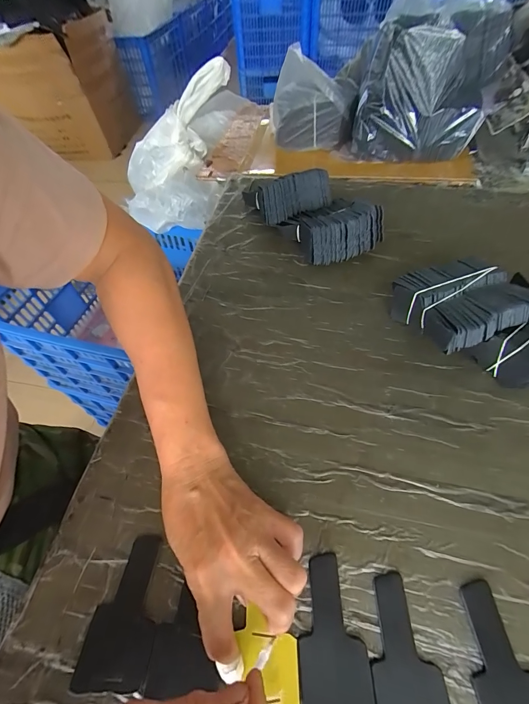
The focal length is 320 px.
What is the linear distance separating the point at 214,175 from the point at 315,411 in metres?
0.49

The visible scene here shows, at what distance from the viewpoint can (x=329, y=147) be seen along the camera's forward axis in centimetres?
61.5

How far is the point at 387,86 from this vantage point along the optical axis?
1.608 feet

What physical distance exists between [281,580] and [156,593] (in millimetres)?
106

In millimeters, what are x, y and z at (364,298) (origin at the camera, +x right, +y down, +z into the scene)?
(123, -66, 398)

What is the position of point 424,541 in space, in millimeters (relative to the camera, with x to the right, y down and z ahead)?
(126, 150, 258)

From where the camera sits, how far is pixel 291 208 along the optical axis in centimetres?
44.2

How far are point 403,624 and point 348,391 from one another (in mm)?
182

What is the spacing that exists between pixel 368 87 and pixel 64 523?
70.4 centimetres

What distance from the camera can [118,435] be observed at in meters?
0.31

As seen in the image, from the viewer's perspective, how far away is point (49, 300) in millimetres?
845

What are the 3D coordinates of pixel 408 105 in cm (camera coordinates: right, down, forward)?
(22.4, -38.5, 49.9)

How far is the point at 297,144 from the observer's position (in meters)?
0.61

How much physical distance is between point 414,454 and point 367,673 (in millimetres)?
158

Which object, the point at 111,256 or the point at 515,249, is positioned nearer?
the point at 111,256

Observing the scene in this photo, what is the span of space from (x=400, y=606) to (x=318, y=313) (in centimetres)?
27.7

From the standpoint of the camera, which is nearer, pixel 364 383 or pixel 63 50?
pixel 364 383

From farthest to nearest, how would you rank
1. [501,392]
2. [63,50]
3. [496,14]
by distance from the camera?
[63,50], [496,14], [501,392]

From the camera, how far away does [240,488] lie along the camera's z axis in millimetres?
249

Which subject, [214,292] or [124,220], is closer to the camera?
[124,220]

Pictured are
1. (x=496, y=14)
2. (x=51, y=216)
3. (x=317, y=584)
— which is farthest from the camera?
(x=496, y=14)

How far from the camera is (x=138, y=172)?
81.9cm

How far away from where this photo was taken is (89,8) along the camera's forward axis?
1840 mm
